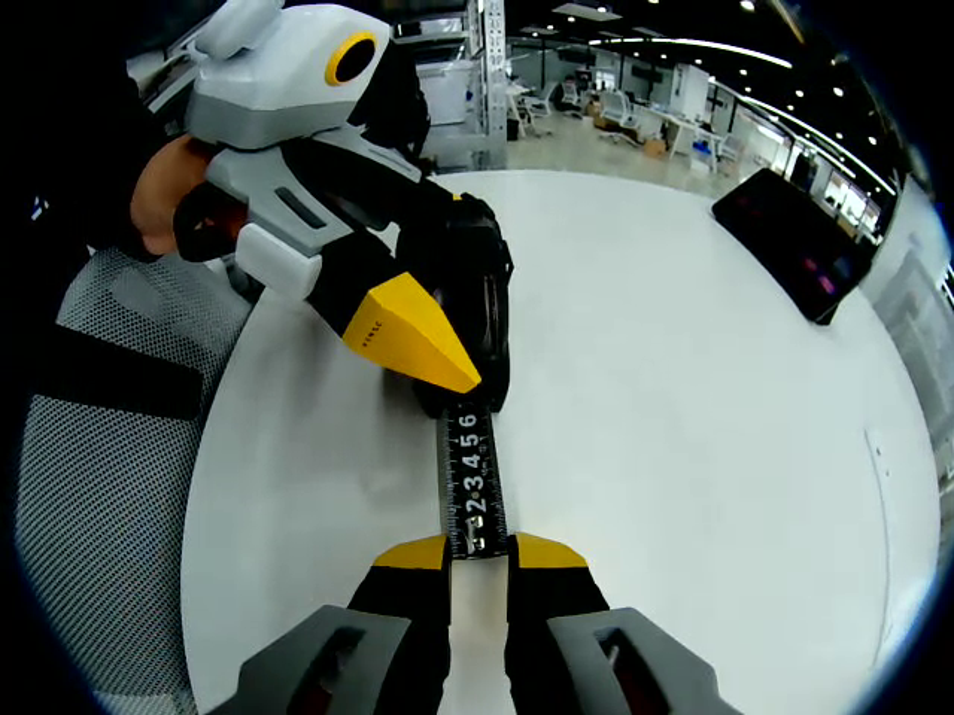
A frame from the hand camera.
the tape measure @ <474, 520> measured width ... 2 cm.
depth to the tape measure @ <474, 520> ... 11 cm.
